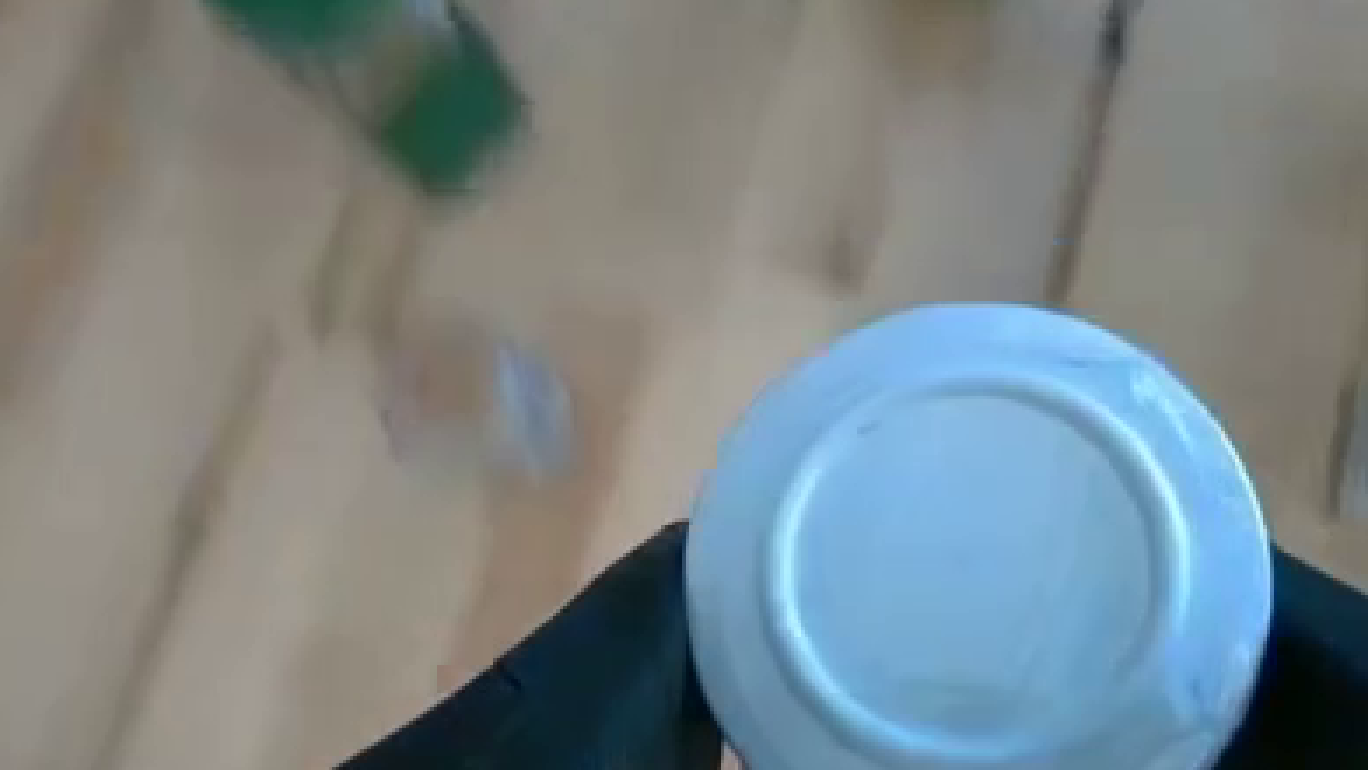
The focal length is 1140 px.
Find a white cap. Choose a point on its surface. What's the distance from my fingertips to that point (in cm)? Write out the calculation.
Where the fingertips would meet: pixel (958, 570), depth ≈ 10.9 cm
White cap: pixel (981, 551), depth ≈ 8.4 cm
Forward = object depth − fingertip depth = 8.4 − 10.9 = -2.5 cm
Right of the fingertips ≈ -0.1 cm
Down from the fingertips ≈ -0.6 cm
Straight-line distance = √(forward² + right² + down²) = √((-2.5)² + (-0.1)² + (-0.6)²) = 2.6 cm
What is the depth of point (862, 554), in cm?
8.5
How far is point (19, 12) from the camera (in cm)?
35.5
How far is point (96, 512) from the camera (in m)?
0.331
